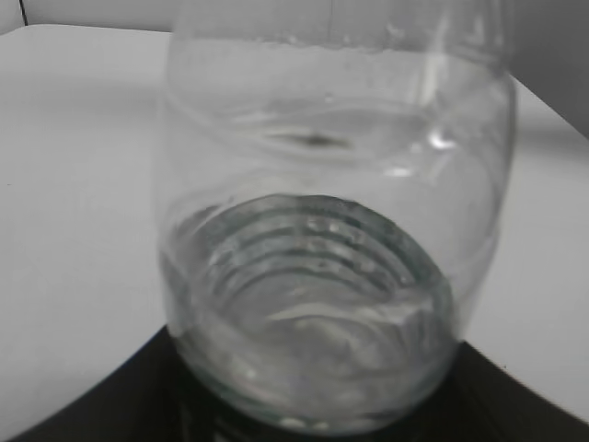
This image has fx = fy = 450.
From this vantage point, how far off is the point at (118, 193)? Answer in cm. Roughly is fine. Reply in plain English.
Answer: The camera is separated from the point at (118, 193) by 25cm.
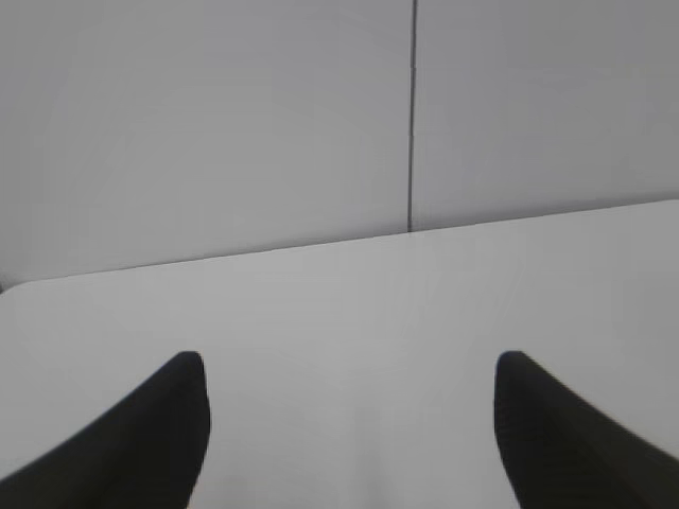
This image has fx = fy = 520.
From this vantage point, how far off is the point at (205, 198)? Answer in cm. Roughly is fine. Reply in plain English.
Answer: The camera is separated from the point at (205, 198) by 47cm.
